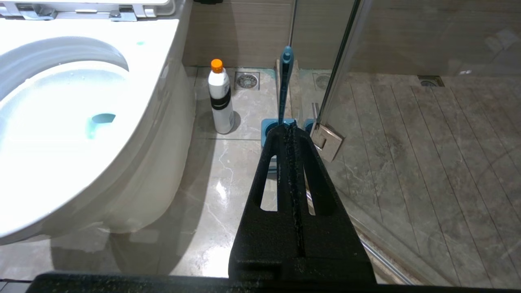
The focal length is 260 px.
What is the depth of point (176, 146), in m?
0.68
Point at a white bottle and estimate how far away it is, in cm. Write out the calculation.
Location: (217, 77)
Opposite edges: (210, 97), (230, 95)
Span in pixels = sqrt((230 - 210)^2 + (97 - 95)^2) = 20 px
True span: about 5.4 cm
Depth = focal length * true span / span in pixels = 260 * 5.4 / 20 = 70.2 cm
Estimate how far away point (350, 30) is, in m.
0.35
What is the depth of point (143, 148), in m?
0.45
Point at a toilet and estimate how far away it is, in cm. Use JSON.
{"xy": [98, 99], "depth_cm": 62.7}
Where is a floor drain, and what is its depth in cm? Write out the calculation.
Location: (246, 78)
Opposite edges: (235, 80), (258, 80)
Span in pixels = 258 - 235 = 23 px
True span: about 7.8 cm
Depth = focal length * true span / span in pixels = 260 * 7.8 / 23 = 88.2 cm
